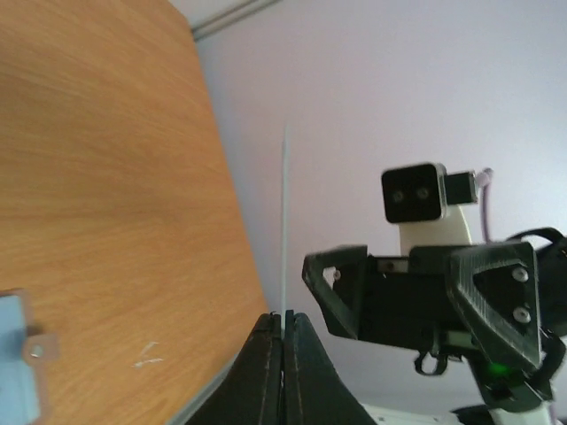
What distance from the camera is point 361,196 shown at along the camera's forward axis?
72.0cm

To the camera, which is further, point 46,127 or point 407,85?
point 407,85

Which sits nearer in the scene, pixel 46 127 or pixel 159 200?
pixel 46 127

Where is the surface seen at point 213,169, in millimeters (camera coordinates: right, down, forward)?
(-133, -80, 689)

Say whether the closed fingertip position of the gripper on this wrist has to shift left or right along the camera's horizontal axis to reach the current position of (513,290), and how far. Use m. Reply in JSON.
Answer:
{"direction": "right", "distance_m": 0.122}

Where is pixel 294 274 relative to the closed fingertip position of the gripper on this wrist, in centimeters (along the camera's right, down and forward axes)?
(3.0, 10.9, 66.5)

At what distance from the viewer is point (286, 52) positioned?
0.767 metres

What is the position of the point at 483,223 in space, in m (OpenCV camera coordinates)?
(0.379, 0.026, 0.645)

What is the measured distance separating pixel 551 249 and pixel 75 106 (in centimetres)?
48.0

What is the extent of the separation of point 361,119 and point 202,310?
1.596ft

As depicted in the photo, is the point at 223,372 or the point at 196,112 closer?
the point at 223,372

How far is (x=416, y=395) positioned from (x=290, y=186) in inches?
19.86

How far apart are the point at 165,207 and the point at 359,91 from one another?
46.7 centimetres

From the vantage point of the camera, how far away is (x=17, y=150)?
312 millimetres

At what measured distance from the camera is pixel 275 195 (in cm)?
77.0

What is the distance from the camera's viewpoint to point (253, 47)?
0.790 metres

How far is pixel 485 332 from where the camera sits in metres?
0.159

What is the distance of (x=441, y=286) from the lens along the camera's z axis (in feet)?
0.724

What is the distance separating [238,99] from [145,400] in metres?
0.630

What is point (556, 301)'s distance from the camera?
0.238 m

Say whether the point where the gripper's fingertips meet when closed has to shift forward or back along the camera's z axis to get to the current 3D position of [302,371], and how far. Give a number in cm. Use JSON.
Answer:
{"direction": "back", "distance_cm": 3.2}

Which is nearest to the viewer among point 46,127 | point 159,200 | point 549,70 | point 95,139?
point 46,127

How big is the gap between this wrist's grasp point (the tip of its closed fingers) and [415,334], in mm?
152

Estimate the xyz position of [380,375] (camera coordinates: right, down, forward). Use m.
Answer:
(0.209, 0.348, 0.722)

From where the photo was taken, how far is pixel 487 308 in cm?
15.7

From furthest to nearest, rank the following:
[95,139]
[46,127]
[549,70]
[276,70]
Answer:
[276,70] > [549,70] > [95,139] > [46,127]

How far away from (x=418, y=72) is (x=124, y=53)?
1.768ft
